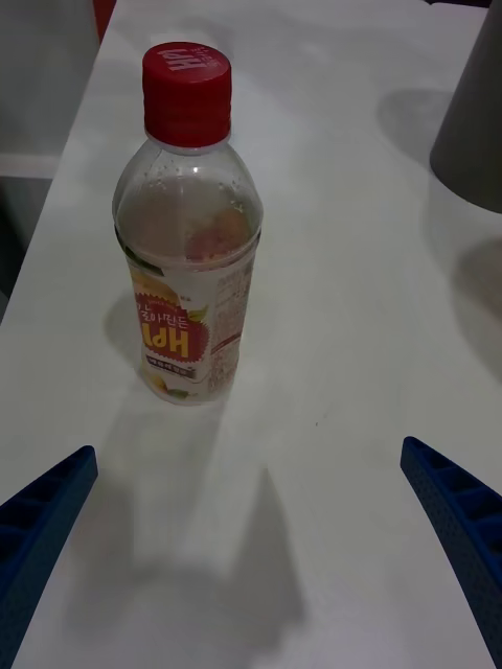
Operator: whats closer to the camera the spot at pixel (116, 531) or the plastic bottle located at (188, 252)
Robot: plastic bottle located at (188, 252)
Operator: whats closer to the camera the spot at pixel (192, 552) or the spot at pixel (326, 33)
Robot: spot at pixel (192, 552)
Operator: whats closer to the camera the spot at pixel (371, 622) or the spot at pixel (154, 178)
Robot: spot at pixel (154, 178)
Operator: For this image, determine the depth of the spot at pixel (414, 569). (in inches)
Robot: 10
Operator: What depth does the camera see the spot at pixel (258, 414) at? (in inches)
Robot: 11
